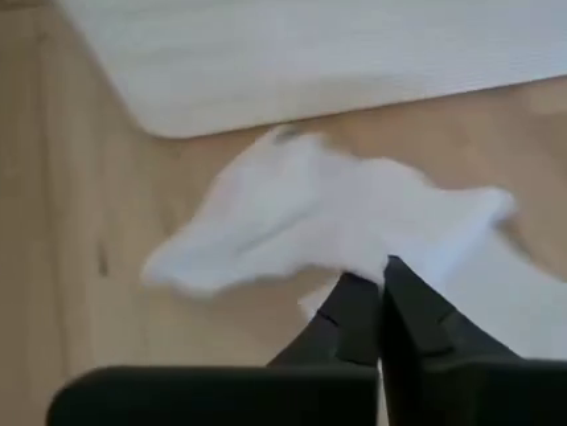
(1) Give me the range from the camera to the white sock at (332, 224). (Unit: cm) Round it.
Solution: About 16 cm.
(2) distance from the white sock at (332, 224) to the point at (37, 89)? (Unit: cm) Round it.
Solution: About 15 cm.
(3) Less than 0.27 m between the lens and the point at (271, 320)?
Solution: Yes.
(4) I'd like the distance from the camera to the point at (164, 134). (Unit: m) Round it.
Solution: About 0.18 m.
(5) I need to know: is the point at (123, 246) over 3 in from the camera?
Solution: Yes.
